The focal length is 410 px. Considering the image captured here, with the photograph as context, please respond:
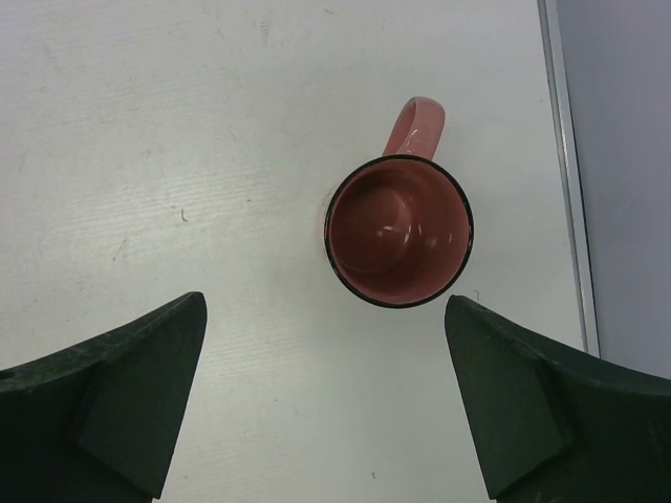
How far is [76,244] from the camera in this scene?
1.080 feet

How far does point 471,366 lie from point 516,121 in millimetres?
299

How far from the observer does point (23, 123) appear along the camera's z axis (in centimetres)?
31.9

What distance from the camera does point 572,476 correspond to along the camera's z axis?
73 mm

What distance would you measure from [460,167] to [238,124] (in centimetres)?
19.0

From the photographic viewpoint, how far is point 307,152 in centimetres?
34.1

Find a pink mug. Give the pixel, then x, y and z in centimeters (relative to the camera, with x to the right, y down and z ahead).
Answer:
(397,232), at (5.4, -1.5, 34.8)

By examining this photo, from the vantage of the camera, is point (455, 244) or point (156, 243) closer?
point (455, 244)

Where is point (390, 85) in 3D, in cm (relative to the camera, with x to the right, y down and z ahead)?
(4.8, -13.7, 34.3)

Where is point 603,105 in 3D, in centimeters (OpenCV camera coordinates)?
(24.4, -13.1, 36.9)

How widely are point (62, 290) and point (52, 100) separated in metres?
0.151

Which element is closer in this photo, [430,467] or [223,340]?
[223,340]

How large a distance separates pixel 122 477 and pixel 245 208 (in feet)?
0.872

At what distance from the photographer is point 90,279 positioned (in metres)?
0.332

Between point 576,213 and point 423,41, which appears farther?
point 576,213

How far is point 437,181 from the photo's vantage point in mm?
243

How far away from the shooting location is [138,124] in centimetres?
32.7

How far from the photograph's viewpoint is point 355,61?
0.339m
